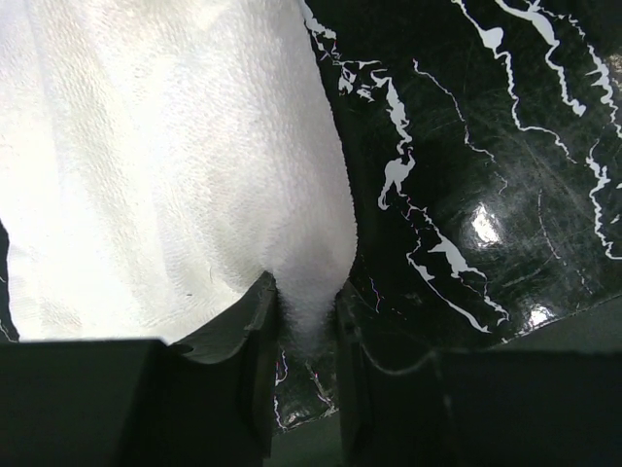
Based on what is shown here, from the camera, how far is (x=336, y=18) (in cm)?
14.7

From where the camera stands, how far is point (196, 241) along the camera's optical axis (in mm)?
147

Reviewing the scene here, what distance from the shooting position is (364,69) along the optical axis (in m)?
0.15

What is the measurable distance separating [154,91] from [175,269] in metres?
0.07

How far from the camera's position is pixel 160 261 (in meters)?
0.16

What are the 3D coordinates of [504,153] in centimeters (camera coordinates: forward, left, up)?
(13.7, -7.0, 3.1)

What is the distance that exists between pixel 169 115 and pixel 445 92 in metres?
0.10

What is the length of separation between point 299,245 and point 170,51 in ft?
0.28

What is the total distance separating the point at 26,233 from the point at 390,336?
19.1 centimetres

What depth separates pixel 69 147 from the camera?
0.545ft

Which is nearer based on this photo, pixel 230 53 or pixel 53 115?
pixel 230 53

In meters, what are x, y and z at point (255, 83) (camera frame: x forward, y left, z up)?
(0.118, 0.018, 0.048)

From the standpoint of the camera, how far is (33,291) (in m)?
0.19

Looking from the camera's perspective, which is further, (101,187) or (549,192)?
(101,187)

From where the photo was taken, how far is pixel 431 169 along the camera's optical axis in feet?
0.48

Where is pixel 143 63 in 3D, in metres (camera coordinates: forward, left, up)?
(0.142, 0.064, 0.065)

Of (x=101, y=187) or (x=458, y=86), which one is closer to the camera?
(x=458, y=86)

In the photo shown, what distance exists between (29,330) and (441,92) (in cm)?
22.3

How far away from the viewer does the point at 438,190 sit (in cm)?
14.5

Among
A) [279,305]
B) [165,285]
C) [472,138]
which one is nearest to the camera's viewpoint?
[279,305]

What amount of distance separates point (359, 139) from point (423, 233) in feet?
0.15

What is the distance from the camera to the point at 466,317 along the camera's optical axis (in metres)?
0.15

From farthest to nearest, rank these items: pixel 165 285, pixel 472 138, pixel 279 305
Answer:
1. pixel 165 285
2. pixel 472 138
3. pixel 279 305
